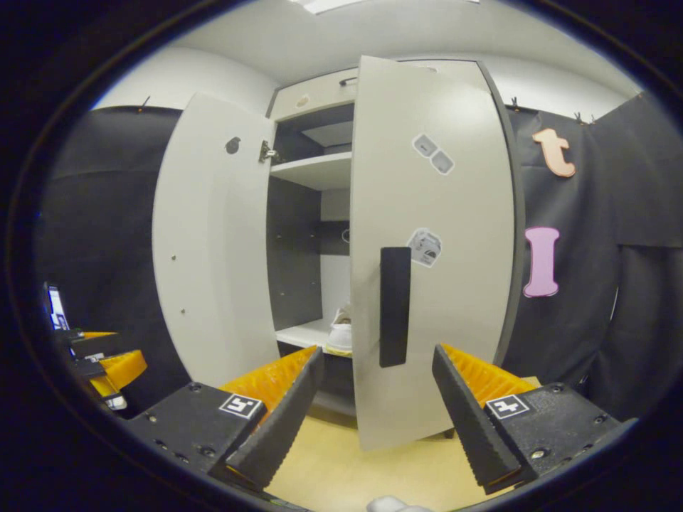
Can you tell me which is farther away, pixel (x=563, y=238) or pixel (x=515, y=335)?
Pixel (x=515, y=335).
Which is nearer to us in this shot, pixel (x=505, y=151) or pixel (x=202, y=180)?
Pixel (x=505, y=151).
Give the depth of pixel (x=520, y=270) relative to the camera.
About 0.281 m.
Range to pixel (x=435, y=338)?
About 0.310 m.
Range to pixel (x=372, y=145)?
About 0.281 m.
